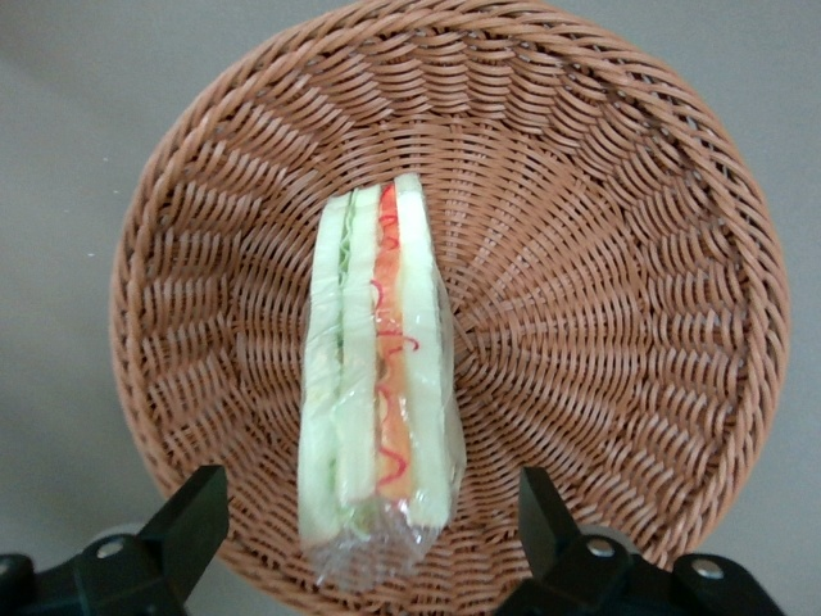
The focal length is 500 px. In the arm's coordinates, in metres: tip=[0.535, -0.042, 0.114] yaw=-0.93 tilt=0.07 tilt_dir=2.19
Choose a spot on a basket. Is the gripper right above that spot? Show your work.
Basket: at (616, 334)
Going straight down, the gripper lands at: (377, 474)
Gap right in the picture ≈ 0.107 m
Gap up in the picture ≈ 0.028 m
Picture right, in the arm's axes = (cos(yaw), sin(yaw)) = (cos(-0.93), sin(-0.93)) = (0.598, -0.802)
Picture up, in the arm's axes = (-sin(yaw), cos(yaw)) = (0.802, 0.598)
Move = gap right × picture right + gap up × picture up = 0.107 × (0.598, -0.802) + 0.028 × (0.802, 0.598) = (0.086, -0.069) m
Goal = tip + move = (0.535, -0.042) + (0.086, -0.069) = (0.621, -0.111) m
Length of the move = √(0.086² + (-0.069)²) = 0.110 m
Lined up (within 0.02 m)? 0.110 ≥ 0.02, so no
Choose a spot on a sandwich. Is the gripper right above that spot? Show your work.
Sandwich: at (379, 399)
Going straight down, the gripper lands at: (377, 474)
Gap right in the picture ≈ 0.001 m
Gap up in the picture ≈ 0.024 m
Picture right, in the arm's axes = (cos(yaw), sin(yaw)) = (cos(-0.93), sin(-0.93)) = (0.598, -0.802)
Picture up, in the arm's axes = (-sin(yaw), cos(yaw)) = (0.802, 0.598)
Move = gap right × picture right + gap up × picture up = 0.001 × (0.598, -0.802) + 0.024 × (0.802, 0.598) = (0.020, 0.014) m
Goal = tip + move = (0.535, -0.042) + (0.020, 0.014) = (0.555, -0.028) m
Length of the move = √(0.020² + 0.014²) = 0.024 m
Lined up (within 0.02 m)? 0.024 ≥ 0.02, so no
